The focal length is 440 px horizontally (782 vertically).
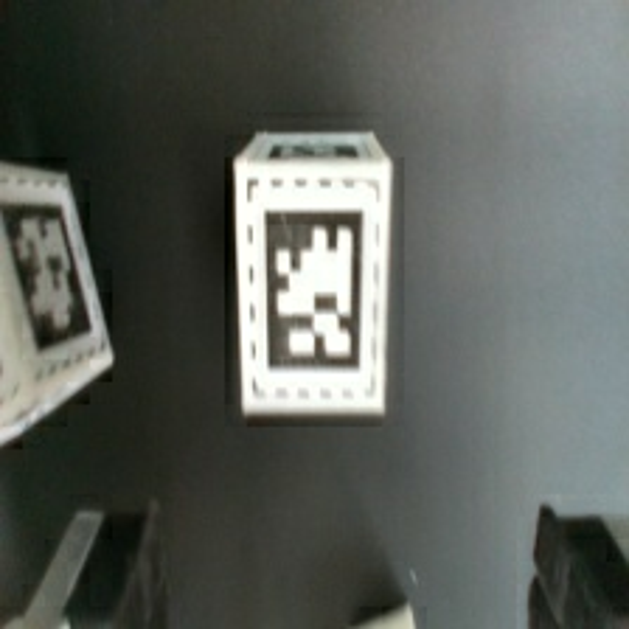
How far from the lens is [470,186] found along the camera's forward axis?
0.386ft

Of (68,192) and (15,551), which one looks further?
(15,551)

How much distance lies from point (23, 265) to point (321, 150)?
68 millimetres

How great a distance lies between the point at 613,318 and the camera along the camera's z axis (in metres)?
0.124

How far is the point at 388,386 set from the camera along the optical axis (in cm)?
12.8

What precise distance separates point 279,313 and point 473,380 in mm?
64

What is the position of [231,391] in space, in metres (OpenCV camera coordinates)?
(-0.025, 0.013, 0.128)

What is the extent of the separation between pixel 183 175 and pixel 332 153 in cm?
4.1

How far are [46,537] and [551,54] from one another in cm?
16.3

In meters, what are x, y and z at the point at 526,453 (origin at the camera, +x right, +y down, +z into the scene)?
(0.061, 0.024, 0.131)

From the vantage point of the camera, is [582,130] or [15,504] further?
[15,504]

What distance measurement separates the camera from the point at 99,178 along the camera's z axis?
11.8 centimetres

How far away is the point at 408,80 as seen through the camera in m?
0.113

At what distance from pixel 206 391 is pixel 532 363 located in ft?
0.306

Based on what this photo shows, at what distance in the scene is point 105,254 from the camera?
0.398 ft

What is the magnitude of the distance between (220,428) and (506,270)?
85mm

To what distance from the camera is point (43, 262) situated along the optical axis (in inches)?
4.03

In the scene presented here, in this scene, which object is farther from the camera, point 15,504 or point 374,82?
point 15,504

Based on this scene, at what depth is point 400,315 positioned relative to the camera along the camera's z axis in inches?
4.89

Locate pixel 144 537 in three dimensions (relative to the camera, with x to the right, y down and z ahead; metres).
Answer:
(-0.029, 0.022, 0.075)

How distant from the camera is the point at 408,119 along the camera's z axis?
115mm
